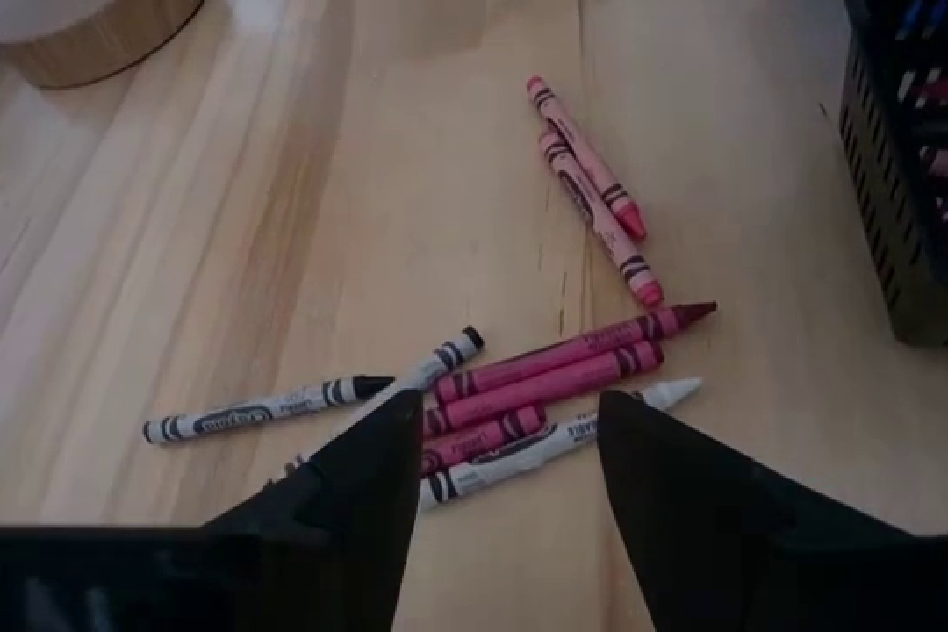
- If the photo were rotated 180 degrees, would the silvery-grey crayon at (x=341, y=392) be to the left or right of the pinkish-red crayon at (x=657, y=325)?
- Right
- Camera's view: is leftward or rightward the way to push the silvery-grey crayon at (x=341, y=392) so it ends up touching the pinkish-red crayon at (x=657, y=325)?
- Rightward
